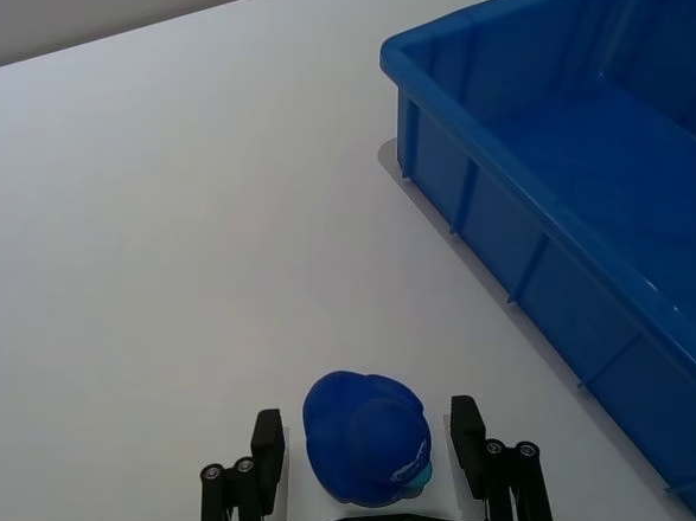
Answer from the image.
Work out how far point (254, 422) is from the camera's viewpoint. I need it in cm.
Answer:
About 18.8 centimeters from the camera.
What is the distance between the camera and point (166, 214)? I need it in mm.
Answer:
Approximately 254 millimeters.
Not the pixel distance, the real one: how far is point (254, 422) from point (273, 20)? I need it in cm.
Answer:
Close to 30.2 centimeters.
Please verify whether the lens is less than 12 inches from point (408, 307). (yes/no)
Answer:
Yes
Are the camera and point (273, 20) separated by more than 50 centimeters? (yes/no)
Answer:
No
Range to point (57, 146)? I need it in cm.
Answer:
Its depth is about 28.4 centimeters.
